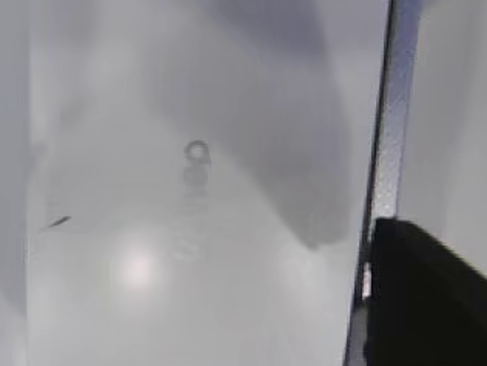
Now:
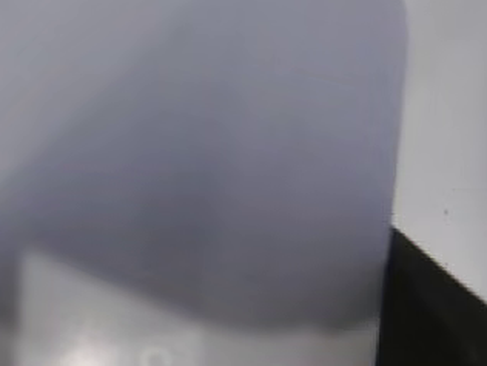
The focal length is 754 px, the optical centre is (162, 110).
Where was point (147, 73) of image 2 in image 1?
out of view
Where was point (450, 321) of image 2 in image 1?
on the gripper
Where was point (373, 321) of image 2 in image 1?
on the gripper
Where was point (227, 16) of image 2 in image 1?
out of view
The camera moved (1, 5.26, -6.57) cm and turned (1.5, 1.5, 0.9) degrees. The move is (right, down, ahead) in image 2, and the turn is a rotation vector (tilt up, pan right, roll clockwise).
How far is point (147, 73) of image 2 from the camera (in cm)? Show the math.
In image 1: out of view, so can't triangulate
Estimated depth ≈ 9.8 cm
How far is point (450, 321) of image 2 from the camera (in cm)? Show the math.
In image 1: it moves with the camera, so can't triangulate
Estimated depth ≈ 8.7 cm
